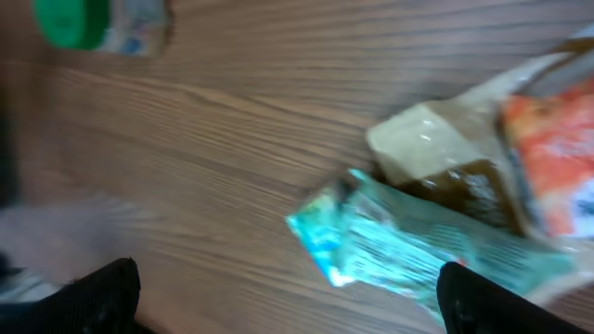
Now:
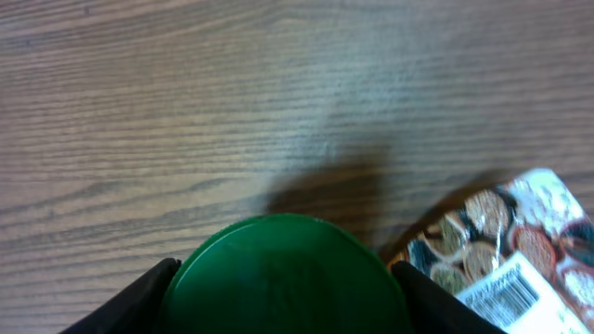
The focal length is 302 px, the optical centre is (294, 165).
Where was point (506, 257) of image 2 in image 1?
out of view
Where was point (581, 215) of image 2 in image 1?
out of view
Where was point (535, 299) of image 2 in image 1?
out of view
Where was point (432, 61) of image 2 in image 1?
out of view
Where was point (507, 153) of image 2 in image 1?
out of view
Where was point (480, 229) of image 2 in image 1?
out of view
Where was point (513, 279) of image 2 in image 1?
out of view
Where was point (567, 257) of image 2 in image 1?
out of view
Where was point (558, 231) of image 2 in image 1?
out of view
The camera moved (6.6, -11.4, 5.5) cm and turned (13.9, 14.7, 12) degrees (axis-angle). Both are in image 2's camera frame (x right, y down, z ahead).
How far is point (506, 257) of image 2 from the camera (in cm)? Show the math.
Match in image 1: out of view, so can't triangulate
Depth ≈ 11.3 cm
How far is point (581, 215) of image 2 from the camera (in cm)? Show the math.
Match in image 1: out of view, so can't triangulate
Depth ≈ 10.6 cm
